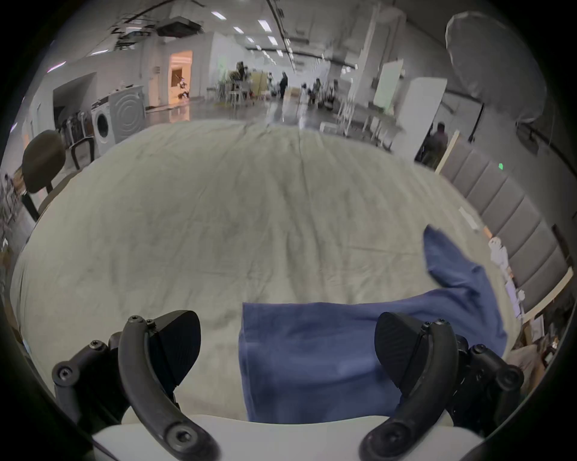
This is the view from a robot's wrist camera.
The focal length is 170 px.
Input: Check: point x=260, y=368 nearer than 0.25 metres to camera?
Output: Yes.
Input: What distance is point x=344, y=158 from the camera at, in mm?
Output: I'd say 543 millimetres.
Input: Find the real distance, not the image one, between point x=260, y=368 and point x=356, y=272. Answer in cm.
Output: My estimate is 17.5 centimetres.
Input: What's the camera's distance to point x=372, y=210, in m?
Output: Its depth is about 0.349 metres.
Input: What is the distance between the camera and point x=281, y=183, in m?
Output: Its depth is about 0.352 metres.
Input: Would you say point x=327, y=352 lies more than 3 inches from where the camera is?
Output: Yes.
